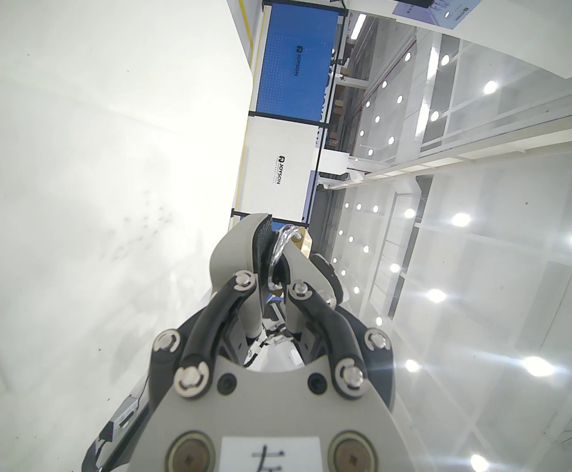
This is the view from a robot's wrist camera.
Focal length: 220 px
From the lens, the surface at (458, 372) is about 5432 mm away.
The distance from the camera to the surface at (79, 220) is 162 mm.
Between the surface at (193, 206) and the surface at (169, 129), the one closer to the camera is the surface at (169, 129).
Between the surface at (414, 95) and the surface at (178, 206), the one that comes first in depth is the surface at (178, 206).
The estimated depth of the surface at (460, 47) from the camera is 4531 mm.
